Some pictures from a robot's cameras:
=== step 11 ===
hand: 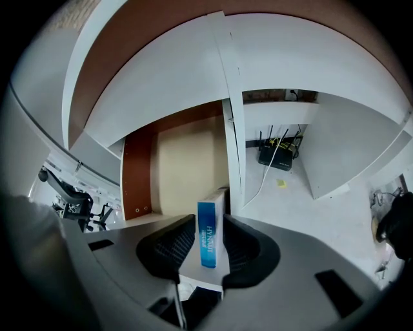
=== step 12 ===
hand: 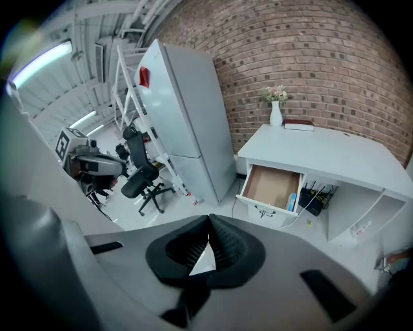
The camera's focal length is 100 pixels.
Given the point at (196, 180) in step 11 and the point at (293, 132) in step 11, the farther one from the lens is the point at (293, 132) in step 11.
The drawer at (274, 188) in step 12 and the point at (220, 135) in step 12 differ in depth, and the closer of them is the drawer at (274, 188) in step 12.
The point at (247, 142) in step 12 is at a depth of 0.62 m.
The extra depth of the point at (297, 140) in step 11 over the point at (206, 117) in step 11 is 0.39 m.
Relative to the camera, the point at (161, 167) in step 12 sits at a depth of 2.10 m.
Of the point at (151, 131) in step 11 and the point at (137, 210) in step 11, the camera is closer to the point at (137, 210) in step 11.
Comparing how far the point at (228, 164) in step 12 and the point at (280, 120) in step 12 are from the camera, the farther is the point at (228, 164) in step 12.
